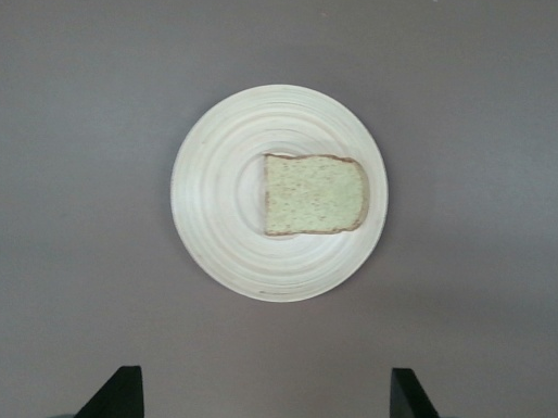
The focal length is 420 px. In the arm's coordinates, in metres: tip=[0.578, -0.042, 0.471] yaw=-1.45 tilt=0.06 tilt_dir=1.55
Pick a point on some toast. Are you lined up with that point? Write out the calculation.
Toast: pixel (314, 195)
Spot straight below the gripper: (304, 252)
Gap right in the picture ≈ 0.016 m
Gap up in the picture ≈ 0.080 m
Picture right, in the arm's axes = (cos(yaw), sin(yaw)) = (cos(-1.45), sin(-1.45)) = (0.121, -0.993)
Picture up, in the arm's axes = (-sin(yaw), cos(yaw)) = (0.993, 0.121)
Move = gap right × picture right + gap up × picture up = 0.016 × (0.121, -0.993) + 0.080 × (0.993, 0.121) = (0.081, -0.006) m
New position = tip + move = (0.578, -0.042) + (0.081, -0.006) = (0.659, -0.048) m
Distance to move = √(0.081² + (-0.006)²) = 0.081 m
Lined up (within 0.02 m)? 0.081 ≥ 0.02, so no
